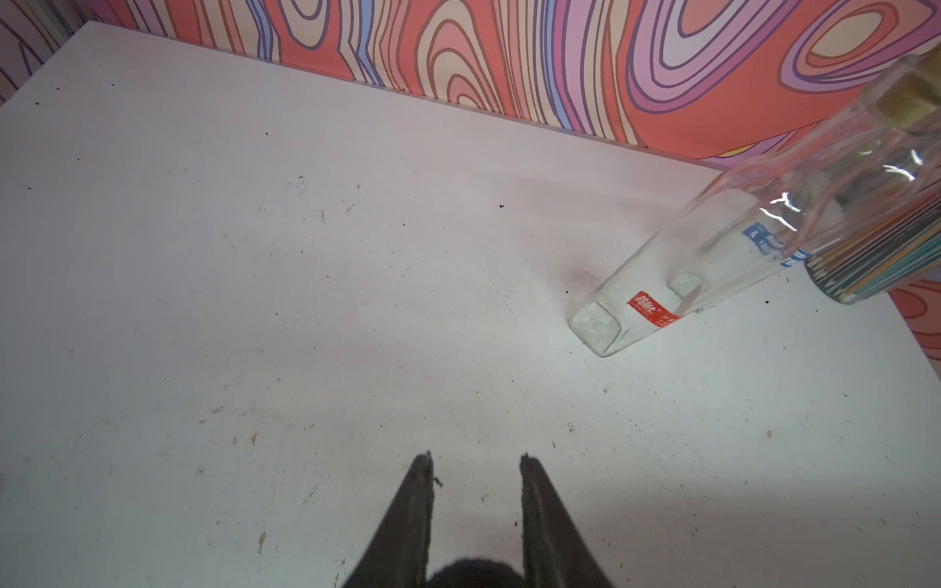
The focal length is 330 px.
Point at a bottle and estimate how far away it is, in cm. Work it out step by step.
Pixel: (779, 207)
Edges: (741, 165), (802, 260)
Size in the image = √((802 - 741)² + (260 - 165)²) = 113 px
Physical size ≈ 6.2 cm
Depth = focal length · physical size / size in the image = 330 · 6.2 / 113 = 18.1 cm
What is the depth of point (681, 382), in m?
0.346
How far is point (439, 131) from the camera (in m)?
0.436
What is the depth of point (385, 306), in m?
0.311
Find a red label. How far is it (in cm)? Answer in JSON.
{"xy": [645, 305], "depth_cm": 25.6}
